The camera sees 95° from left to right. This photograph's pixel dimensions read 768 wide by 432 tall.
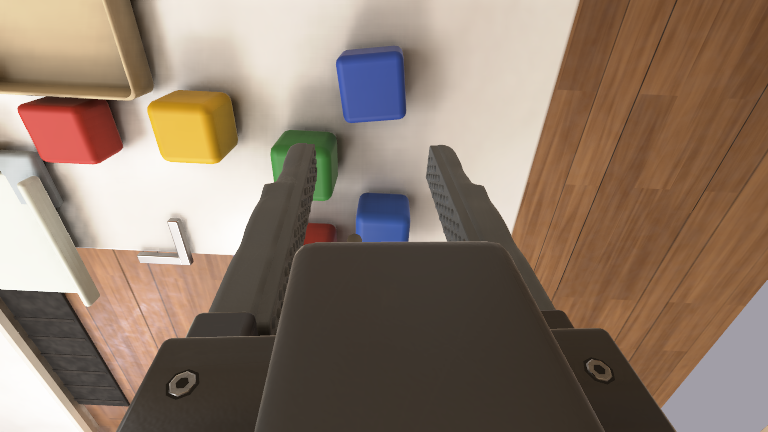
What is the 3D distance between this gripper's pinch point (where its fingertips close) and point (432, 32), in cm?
17.0

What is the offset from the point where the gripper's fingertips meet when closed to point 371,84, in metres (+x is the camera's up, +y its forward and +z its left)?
(0.071, 0.097, 0.004)

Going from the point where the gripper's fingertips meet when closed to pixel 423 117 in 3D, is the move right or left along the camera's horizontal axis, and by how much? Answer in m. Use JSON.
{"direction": "right", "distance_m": 0.040}

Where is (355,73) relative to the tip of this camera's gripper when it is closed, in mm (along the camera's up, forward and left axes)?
(78, 93, 15)

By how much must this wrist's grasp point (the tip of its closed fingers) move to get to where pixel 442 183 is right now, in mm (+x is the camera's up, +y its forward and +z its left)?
(-13, -28, -28)

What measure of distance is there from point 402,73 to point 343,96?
0.05m

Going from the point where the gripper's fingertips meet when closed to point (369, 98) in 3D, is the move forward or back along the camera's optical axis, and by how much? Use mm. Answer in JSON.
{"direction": "forward", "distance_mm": 102}

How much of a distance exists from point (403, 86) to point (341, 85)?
0.05 m

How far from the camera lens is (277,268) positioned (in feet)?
0.30

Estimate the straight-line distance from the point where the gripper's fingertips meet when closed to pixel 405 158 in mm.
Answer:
175

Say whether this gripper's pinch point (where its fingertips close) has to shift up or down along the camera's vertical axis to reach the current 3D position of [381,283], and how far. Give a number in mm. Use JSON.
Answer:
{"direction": "down", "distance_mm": 34}

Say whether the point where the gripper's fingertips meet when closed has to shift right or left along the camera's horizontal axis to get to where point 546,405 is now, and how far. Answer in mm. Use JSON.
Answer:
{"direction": "right", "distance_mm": 20}

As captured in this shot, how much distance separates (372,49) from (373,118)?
0.168 ft

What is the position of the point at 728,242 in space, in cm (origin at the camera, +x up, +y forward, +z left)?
(-10.7, 144.5, -139.6)

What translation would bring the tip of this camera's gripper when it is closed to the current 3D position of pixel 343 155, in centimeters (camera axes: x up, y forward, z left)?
(3.1, 17.0, 3.3)

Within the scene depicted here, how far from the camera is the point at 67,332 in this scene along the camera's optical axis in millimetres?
1799

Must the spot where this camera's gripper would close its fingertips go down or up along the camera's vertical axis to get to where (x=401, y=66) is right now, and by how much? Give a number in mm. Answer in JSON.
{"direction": "up", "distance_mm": 82}

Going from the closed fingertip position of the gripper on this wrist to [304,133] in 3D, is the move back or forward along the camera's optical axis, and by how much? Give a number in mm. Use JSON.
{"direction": "forward", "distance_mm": 144}

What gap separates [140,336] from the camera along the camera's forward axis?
72.33 inches

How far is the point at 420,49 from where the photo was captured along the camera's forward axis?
0.29 metres
